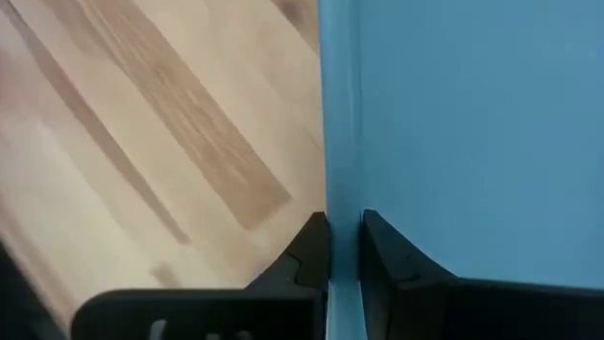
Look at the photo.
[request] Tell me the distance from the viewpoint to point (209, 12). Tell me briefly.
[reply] 25.2 cm from the camera.
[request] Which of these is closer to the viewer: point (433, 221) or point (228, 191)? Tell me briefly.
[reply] It's point (433, 221).
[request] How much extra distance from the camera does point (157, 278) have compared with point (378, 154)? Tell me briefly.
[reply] My estimate is 13.7 cm.
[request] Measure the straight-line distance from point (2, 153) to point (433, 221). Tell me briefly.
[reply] Somewhere around 35.6 cm.
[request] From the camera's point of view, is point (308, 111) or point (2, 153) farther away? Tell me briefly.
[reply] Farther: point (2, 153)
